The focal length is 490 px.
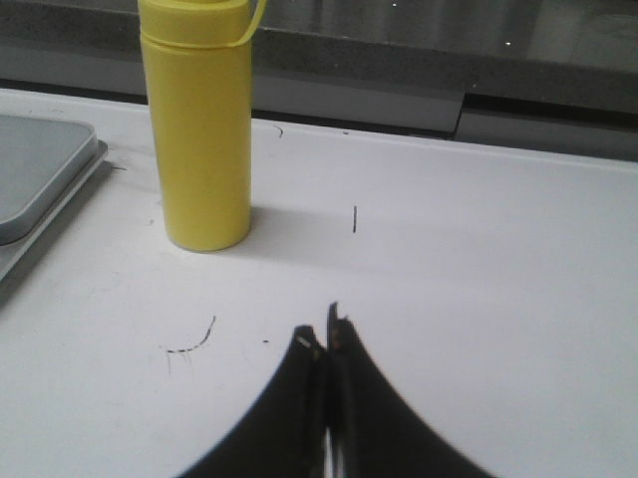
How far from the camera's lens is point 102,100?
538 millimetres

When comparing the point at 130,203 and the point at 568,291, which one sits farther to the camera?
the point at 130,203

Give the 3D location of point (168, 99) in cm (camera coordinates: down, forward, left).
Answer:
(-7.2, 27.8, 8.3)

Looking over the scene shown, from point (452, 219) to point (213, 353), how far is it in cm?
23.0

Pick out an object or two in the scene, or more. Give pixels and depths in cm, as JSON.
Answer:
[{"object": "bottle", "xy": [197, 123], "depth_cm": 28.5}]

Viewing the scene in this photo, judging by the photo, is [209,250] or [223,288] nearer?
[223,288]

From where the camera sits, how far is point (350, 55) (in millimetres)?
479

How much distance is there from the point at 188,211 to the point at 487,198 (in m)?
0.266

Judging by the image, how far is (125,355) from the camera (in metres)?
0.273

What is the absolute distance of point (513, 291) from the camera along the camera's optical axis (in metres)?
0.345

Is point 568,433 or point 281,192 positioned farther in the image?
point 281,192

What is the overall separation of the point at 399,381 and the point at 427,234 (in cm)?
14.7

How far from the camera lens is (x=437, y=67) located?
18.77 inches

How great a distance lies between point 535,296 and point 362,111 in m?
0.271

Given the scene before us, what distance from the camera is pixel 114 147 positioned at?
1.491 ft

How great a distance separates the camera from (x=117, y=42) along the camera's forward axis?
491mm

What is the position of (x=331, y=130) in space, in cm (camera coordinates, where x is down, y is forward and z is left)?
(-10.3, 52.4, -1.6)

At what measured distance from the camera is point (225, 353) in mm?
281
